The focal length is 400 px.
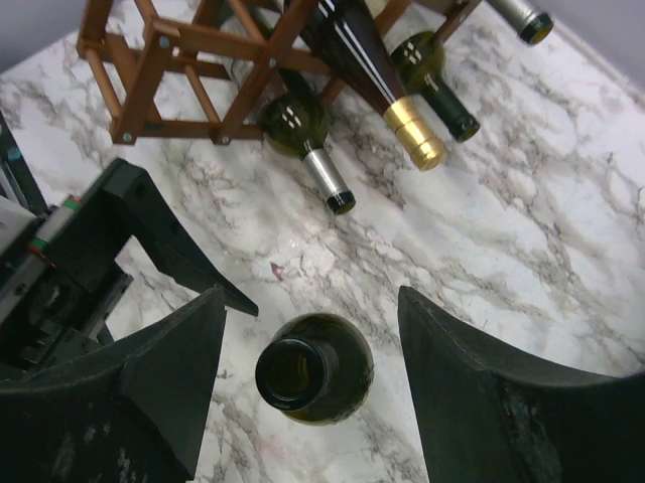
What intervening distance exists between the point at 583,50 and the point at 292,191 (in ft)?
1.427

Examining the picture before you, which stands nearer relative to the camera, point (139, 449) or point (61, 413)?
point (61, 413)

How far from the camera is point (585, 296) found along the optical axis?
1.430ft

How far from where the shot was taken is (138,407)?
0.082 meters

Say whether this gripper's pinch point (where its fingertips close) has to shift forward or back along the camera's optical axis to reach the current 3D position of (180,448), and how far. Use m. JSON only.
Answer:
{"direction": "back", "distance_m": 0.046}

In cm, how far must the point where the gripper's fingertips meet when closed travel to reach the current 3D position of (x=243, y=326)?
33.5

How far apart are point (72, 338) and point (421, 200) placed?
1.276 feet

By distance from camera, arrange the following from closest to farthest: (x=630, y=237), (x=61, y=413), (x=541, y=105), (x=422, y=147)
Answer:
1. (x=61, y=413)
2. (x=422, y=147)
3. (x=630, y=237)
4. (x=541, y=105)

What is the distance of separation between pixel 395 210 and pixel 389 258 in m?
0.060

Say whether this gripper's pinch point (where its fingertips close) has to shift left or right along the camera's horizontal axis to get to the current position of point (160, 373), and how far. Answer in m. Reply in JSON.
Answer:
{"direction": "left", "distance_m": 0.033}

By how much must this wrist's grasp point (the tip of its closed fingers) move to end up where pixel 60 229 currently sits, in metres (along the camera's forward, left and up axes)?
(0.031, 0.116, 0.026)

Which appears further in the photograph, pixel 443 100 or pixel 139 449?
pixel 443 100

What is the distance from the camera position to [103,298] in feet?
0.799

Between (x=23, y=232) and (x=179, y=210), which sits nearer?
(x=23, y=232)

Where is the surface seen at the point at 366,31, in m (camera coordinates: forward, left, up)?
(0.365, -0.038, 0.198)

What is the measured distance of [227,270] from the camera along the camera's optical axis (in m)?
0.484

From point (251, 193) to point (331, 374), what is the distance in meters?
0.369

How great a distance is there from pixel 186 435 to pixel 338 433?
0.349 m

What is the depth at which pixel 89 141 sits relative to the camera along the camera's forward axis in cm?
55.8

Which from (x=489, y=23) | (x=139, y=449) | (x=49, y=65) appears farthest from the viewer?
(x=49, y=65)

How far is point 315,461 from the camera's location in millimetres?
415

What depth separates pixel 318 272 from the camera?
47.2cm

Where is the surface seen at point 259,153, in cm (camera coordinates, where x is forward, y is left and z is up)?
(52.5, 8.8, 12.1)

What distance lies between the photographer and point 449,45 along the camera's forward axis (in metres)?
0.546

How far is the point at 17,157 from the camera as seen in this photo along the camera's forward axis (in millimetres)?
568

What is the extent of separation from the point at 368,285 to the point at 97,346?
0.965ft

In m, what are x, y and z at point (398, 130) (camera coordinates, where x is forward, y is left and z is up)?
(0.349, -0.064, 0.101)
